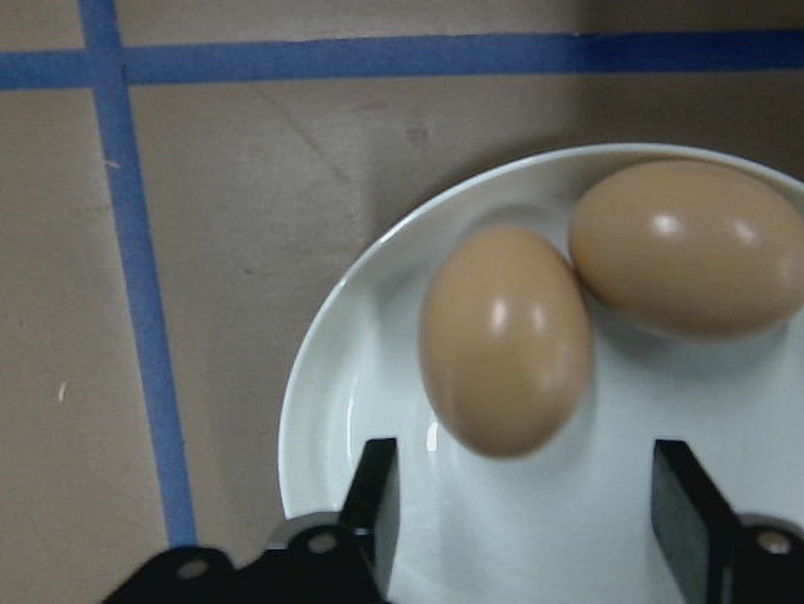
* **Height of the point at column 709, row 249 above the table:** 3.5 cm
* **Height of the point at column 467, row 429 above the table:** 3.9 cm
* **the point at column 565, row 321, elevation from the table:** 3.3 cm
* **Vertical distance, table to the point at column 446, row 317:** 3.6 cm
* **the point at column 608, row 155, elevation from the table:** 1.8 cm
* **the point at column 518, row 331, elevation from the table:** 3.8 cm
